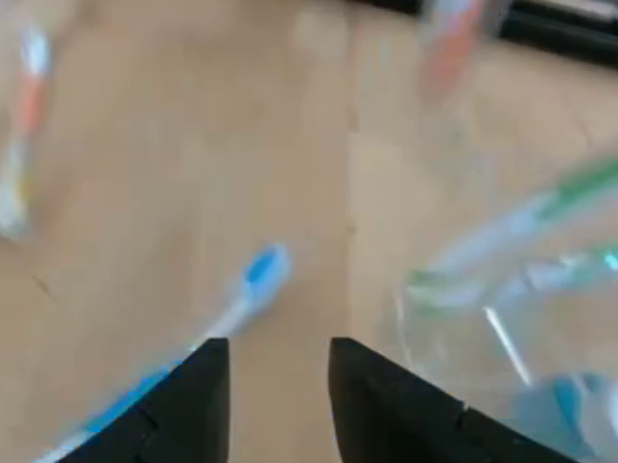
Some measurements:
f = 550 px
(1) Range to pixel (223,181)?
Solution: Pixel (223,181) sits about 29 cm away.
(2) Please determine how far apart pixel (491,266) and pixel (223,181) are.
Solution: Close to 14 cm.
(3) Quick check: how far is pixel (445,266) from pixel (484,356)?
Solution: 5 cm
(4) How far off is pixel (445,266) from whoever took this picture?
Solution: That's 29 cm.
